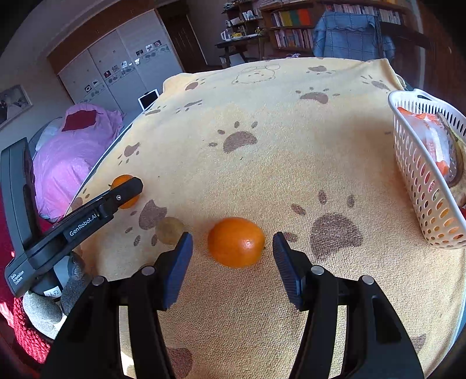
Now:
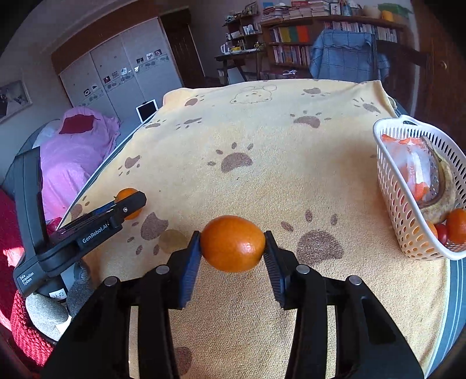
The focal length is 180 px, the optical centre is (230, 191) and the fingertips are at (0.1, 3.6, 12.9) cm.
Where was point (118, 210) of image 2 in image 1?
[110, 199]
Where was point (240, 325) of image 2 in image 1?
[246, 324]
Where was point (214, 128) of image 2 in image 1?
[215, 109]
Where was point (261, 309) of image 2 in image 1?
[270, 306]
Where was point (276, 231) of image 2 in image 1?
[287, 215]
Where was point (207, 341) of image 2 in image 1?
[209, 342]
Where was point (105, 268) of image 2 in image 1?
[102, 262]
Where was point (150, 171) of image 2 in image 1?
[149, 157]
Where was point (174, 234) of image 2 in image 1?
[172, 222]
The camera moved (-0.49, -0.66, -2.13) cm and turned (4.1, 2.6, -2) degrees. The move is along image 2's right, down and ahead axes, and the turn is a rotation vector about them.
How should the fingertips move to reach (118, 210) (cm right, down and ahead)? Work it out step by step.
Match in image 1: (110, 199)
Lens distortion: too large to triangulate
Estimated depth ≈ 14.6 cm
Right of the camera ≈ -10.7 cm
Down from the camera ≈ 1.9 cm
Offset = (right, down, depth) − fingertips = (-10.7, 1.9, 14.6) − (0.1, 3.6, 12.9) = (-10.8, -1.7, 1.7) cm
Would the fingertips close on that exact spot? no
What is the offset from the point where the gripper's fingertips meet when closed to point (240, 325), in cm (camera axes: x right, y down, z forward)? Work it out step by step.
Match in image 1: (246, 324)
Lens distortion: too large to triangulate
Estimated depth ≈ 11.7 cm
Right of the camera ≈ 0.8 cm
Down from the camera ≈ 11.0 cm
Offset = (right, down, depth) − fingertips = (0.8, 11.0, 11.7) − (0.1, 3.6, 12.9) = (0.7, 7.4, -1.2) cm
Would the fingertips close on that exact spot? no
